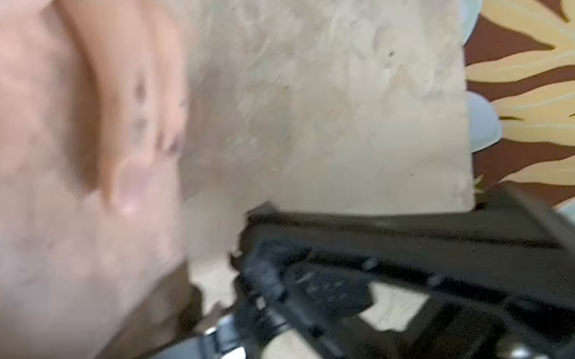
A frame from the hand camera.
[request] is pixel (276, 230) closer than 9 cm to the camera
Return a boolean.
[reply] false
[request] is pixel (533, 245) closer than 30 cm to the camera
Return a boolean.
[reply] true
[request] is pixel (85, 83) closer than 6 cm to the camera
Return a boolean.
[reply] false
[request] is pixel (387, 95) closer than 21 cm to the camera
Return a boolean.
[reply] false
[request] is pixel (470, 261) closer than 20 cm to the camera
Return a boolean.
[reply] true
